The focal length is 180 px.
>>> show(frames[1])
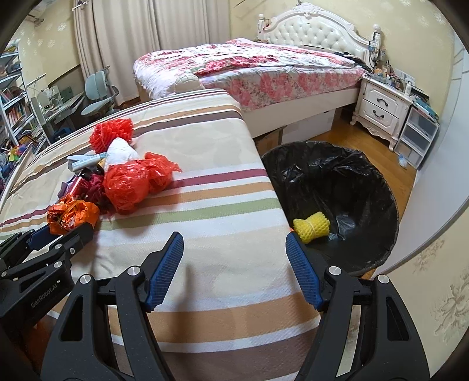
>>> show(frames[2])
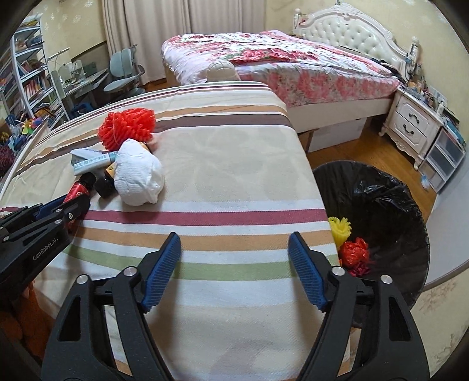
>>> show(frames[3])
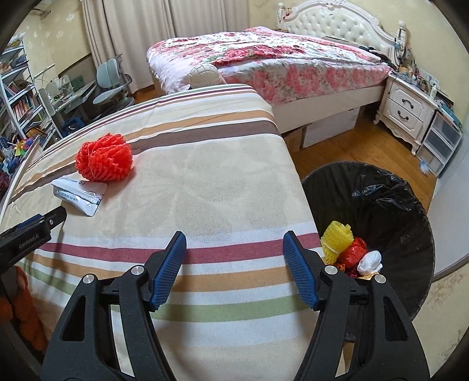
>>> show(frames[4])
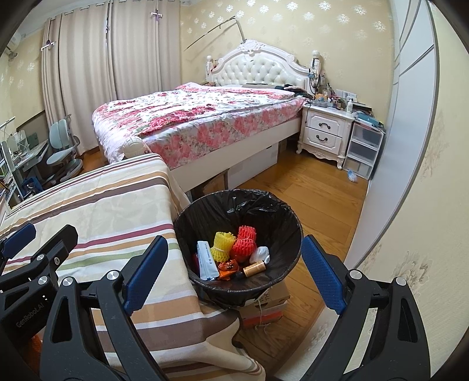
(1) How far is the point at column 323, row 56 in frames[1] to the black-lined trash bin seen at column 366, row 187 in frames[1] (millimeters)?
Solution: Approximately 1439 mm.
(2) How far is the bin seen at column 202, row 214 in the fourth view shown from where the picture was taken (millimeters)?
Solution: It's roughly 428 mm from the lens.
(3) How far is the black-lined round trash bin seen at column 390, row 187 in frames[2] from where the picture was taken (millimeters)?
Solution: About 236 mm from the camera.
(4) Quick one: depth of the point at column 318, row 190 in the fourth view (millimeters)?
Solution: 1345 mm from the camera.
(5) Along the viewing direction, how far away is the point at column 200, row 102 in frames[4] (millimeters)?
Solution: About 1143 mm.
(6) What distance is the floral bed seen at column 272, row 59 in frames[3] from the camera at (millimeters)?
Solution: Roughly 544 mm from the viewpoint.
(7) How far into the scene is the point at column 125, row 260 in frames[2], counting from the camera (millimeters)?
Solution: 110 mm from the camera.
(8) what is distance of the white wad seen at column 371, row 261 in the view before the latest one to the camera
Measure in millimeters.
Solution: It's roughly 226 mm from the lens.
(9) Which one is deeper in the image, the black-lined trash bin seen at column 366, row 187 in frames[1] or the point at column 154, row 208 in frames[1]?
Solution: My answer is the black-lined trash bin seen at column 366, row 187 in frames[1].
